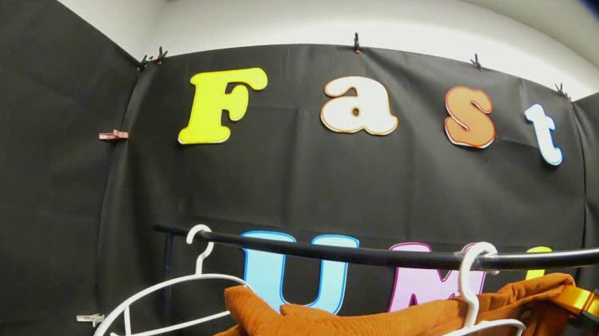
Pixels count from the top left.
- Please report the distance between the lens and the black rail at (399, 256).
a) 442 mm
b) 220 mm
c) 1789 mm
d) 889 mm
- b
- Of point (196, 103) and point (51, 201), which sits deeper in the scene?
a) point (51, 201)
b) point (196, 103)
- b
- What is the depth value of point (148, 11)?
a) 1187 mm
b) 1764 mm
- b
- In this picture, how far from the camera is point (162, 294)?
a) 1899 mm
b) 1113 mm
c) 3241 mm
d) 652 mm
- d
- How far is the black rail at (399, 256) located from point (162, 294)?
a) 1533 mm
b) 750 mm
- b
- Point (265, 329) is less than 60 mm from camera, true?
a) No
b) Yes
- a
